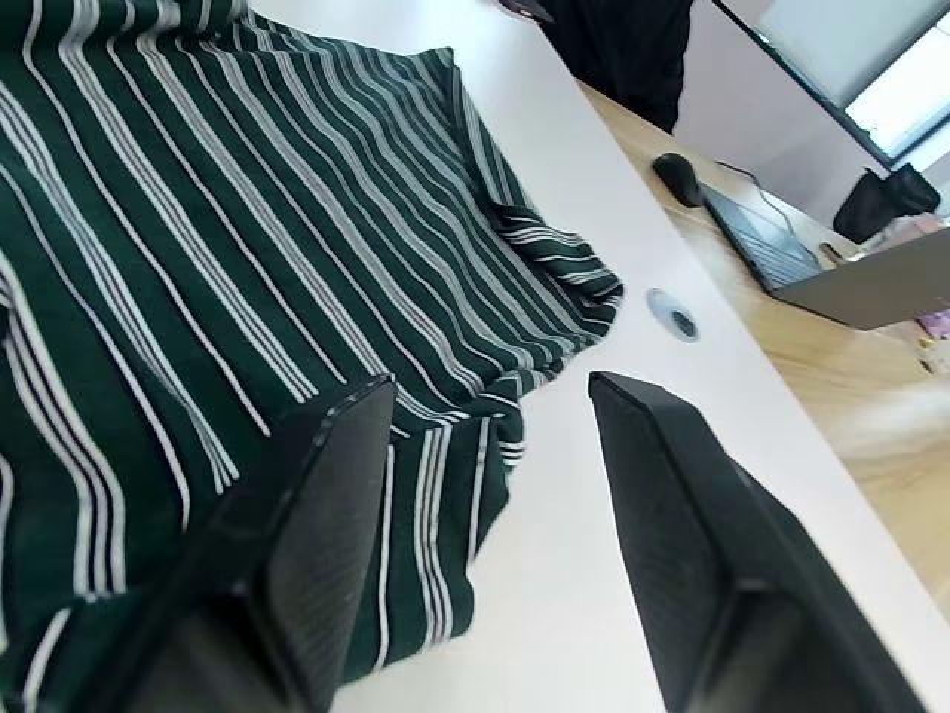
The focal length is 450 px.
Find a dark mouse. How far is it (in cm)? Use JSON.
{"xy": [677, 174], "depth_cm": 58.7}
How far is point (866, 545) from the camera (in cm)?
32.2
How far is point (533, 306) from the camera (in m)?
0.282
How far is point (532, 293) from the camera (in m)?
0.290
